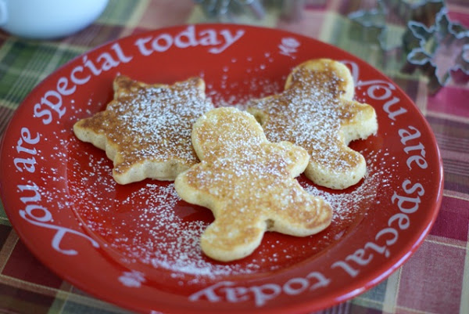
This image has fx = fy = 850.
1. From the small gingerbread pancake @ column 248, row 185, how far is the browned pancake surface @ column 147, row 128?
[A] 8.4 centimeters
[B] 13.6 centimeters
A
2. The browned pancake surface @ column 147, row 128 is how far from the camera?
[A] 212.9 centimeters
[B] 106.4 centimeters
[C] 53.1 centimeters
C
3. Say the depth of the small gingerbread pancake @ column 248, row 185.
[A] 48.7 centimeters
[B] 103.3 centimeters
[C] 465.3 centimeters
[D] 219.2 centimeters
A
